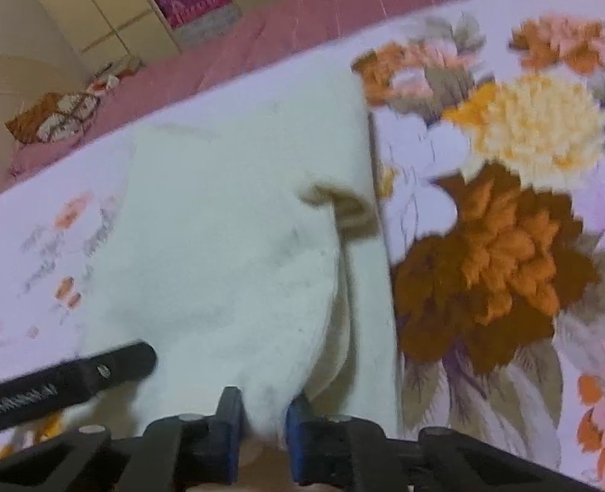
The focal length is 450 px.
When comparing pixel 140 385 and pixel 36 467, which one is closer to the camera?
pixel 36 467

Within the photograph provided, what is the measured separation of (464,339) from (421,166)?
0.427 feet

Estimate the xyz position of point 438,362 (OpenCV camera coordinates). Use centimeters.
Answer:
(6.1, 5.0, 19.1)

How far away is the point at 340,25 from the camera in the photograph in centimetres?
128.0

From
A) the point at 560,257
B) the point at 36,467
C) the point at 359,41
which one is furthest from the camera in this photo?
the point at 359,41

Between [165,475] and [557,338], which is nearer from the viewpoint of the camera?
[165,475]

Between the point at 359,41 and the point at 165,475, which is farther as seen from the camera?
the point at 359,41

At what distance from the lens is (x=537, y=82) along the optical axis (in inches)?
11.70

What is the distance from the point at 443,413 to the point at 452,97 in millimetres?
244

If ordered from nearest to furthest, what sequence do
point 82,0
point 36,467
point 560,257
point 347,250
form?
point 36,467 < point 560,257 < point 347,250 < point 82,0

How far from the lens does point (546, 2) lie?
1.235ft

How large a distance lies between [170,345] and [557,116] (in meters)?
0.278

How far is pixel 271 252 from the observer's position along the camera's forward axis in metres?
0.206

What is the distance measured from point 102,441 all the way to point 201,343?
11.3cm

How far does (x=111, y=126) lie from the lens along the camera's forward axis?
169.9 centimetres

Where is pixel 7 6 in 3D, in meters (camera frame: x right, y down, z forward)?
(-1.600, -1.410, 1.895)

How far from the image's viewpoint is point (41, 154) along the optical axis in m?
1.713

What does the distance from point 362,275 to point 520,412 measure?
0.106 m

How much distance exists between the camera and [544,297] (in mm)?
189

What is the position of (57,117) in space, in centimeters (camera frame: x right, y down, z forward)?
(-112.1, -62.8, 184.8)

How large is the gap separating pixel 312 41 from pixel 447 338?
4.133ft

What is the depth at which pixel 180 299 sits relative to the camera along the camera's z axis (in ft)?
0.691

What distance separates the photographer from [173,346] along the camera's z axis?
196mm
